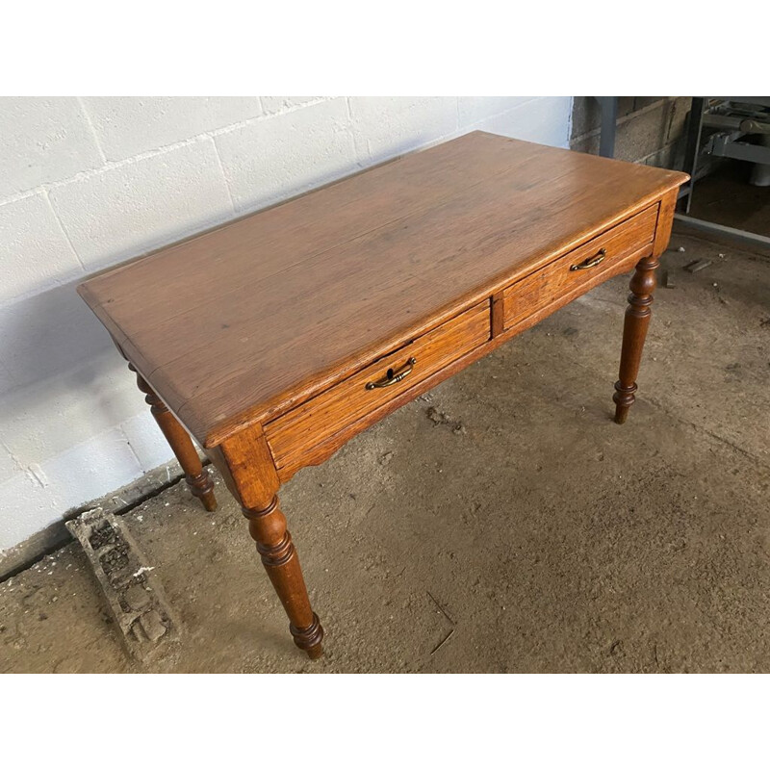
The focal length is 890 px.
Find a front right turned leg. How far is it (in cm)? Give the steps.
Location: (285, 575)
Edges: (262, 511), (316, 657)
Span in the image = sqrt((316 - 262)^2 + (657 - 511)^2) = 156 px
Actual span ≈ 30.3 cm
Distance = focal length * actual span / span in the image = 890 * 30.3 / 156 = 172.9 cm
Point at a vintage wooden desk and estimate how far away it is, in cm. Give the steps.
Location: (372, 310)
Edges: (155, 411), (684, 175)
Span in the image = sqrt((684 - 155)^2 + (411 - 175)^2) = 579 px
Actual span ≈ 116.7 cm
Distance = focal length * actual span / span in the image = 890 * 116.7 / 579 = 179.4 cm
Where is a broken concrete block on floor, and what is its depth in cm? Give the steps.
Location: (126, 585)
Edges: (89, 512), (163, 654)
Span in the image = sqrt((163 - 89)^2 + (654 - 512)^2) = 160 px
Actual span ≈ 37.9 cm
Distance = focal length * actual span / span in the image = 890 * 37.9 / 160 = 210.8 cm
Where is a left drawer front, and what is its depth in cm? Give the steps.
Location: (365, 398)
Edges: (270, 449), (488, 316)
Span in the image = sqrt((488 - 270)^2 + (449 - 316)^2) = 255 px
Actual span ≈ 47.4 cm
Distance = focal length * actual span / span in the image = 890 * 47.4 / 255 = 165.4 cm
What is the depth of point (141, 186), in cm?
202.3
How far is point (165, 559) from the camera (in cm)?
220.8
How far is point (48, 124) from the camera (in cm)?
185.7
